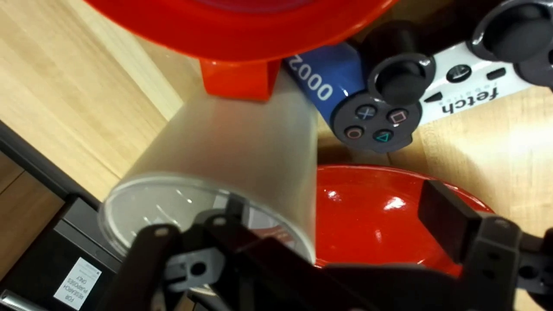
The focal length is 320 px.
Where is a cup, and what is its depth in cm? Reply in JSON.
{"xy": [242, 142], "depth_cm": 13.3}
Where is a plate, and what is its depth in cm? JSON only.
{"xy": [363, 224], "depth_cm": 30.7}
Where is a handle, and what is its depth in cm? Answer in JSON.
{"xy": [239, 79], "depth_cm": 14.2}
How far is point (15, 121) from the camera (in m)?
0.307
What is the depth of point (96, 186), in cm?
36.2
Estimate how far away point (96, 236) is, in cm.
243.2
